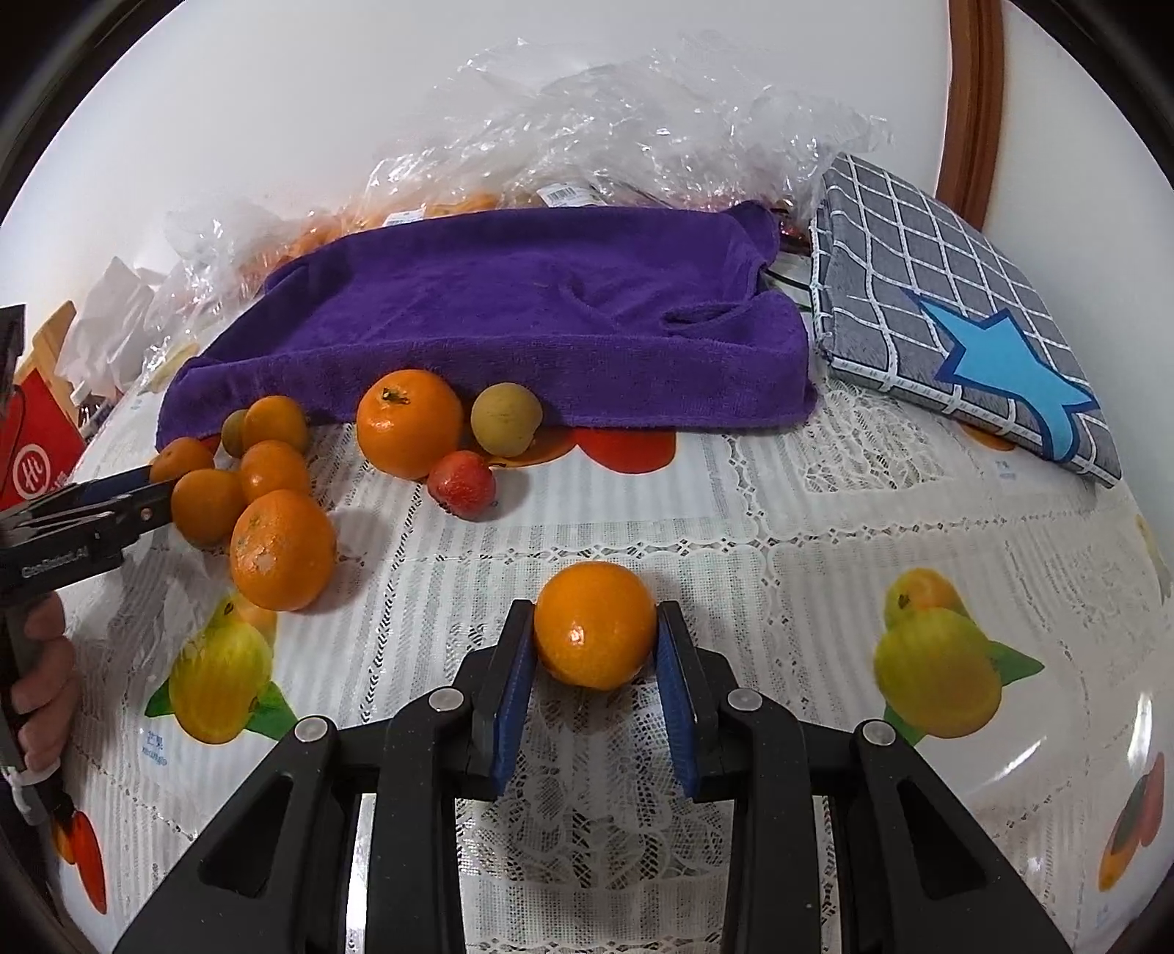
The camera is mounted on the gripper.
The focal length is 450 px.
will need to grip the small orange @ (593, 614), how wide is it 3 centimetres
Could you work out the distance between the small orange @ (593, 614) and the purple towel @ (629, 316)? 17 centimetres
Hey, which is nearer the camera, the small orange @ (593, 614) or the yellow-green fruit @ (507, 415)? the small orange
